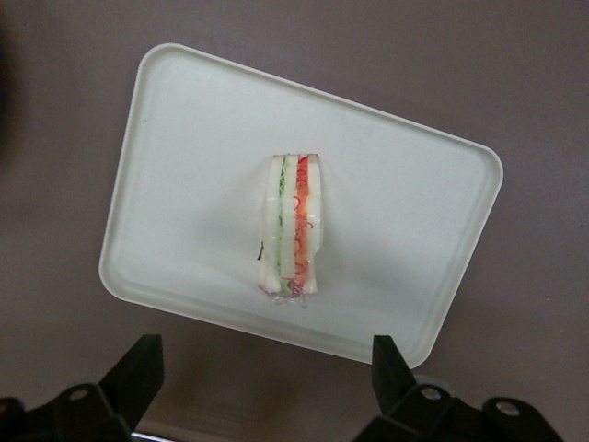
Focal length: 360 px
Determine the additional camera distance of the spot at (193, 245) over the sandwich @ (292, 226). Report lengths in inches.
2.9 inches

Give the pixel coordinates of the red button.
This image doesn't seem to have a red button in it.

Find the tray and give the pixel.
(184, 183)

